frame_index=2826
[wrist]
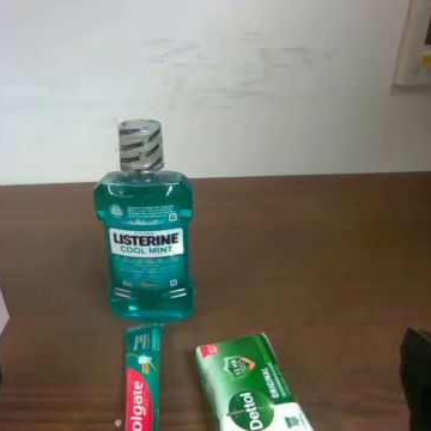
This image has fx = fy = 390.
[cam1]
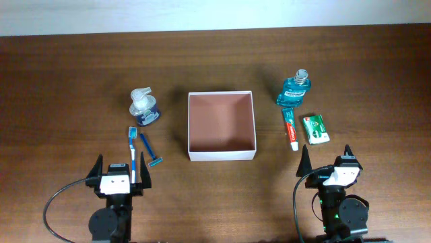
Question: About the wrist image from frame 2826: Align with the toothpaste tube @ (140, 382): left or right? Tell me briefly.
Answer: Should be left.

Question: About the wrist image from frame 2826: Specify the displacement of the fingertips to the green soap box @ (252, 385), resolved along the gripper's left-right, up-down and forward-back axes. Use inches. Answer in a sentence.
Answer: Head 1.7 inches to the right, 5.3 inches down and 4.4 inches forward.

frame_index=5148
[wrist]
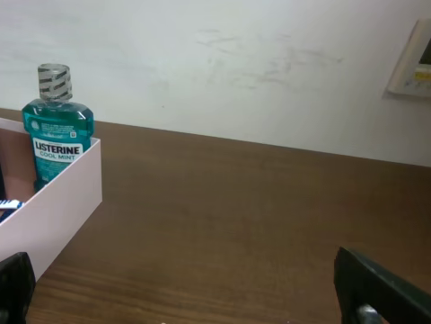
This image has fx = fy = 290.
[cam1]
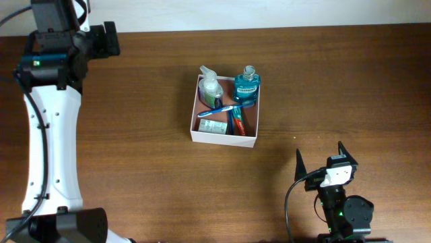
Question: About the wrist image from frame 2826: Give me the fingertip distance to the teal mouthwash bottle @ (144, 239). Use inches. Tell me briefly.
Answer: Around 8.3 inches to the teal mouthwash bottle @ (144, 239).

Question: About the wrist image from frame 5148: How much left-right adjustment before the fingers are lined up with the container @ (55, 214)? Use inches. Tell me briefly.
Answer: 4.6 inches to the left.

